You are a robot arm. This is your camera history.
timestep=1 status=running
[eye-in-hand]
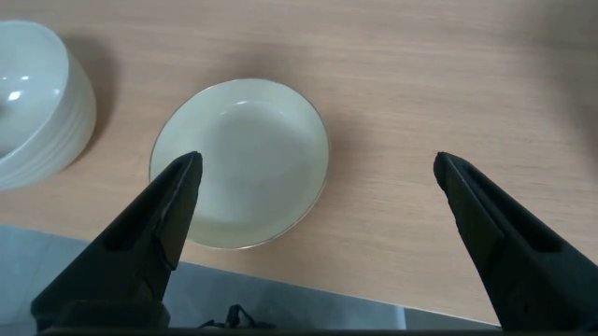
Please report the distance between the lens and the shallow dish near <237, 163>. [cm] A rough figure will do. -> 24
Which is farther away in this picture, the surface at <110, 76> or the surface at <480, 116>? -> surface at <110, 76>
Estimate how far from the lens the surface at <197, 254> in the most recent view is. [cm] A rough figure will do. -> 22
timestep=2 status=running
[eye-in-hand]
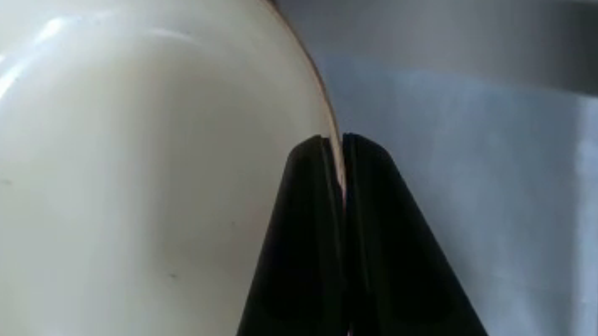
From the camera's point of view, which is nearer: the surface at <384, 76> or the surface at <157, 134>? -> surface at <157, 134>
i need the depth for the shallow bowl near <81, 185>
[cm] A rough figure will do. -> 16
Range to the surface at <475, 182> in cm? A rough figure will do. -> 74
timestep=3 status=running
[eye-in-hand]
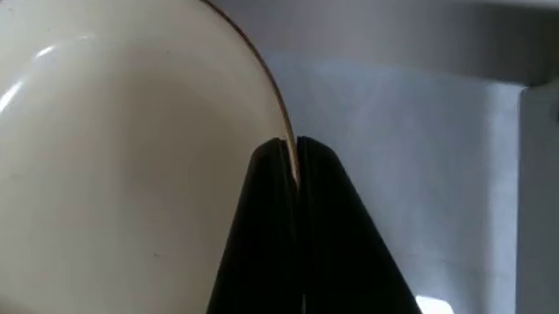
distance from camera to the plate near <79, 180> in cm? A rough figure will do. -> 16
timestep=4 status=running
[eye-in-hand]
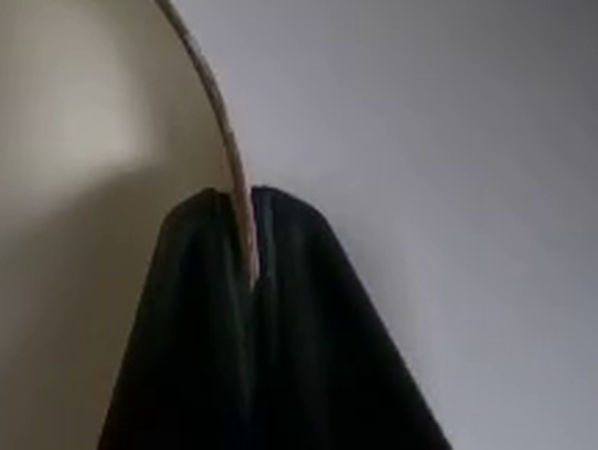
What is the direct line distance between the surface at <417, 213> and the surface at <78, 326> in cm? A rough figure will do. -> 6
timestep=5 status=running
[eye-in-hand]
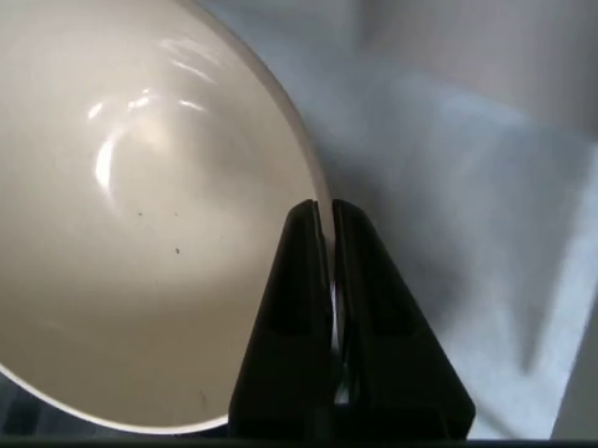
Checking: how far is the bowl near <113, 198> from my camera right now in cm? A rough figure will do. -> 18
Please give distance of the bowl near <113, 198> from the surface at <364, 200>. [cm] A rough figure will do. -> 53
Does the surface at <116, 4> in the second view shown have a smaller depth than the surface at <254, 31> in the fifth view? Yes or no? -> yes
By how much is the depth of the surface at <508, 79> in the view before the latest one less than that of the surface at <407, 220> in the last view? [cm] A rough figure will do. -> 51
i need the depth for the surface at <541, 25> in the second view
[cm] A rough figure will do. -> 60
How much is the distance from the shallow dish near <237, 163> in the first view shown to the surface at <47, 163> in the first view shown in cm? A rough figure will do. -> 14
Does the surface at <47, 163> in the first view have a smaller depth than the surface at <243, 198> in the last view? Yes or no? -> no
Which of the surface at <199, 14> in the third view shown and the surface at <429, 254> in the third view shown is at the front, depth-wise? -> surface at <199, 14> in the third view shown
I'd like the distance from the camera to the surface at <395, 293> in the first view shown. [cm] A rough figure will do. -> 20
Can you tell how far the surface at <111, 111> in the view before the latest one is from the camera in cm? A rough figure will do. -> 15
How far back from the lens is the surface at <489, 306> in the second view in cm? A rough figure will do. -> 73
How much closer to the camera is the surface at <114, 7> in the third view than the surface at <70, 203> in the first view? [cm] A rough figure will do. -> 8
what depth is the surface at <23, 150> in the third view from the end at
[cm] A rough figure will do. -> 16
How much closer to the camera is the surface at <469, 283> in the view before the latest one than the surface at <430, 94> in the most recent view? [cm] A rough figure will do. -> 48
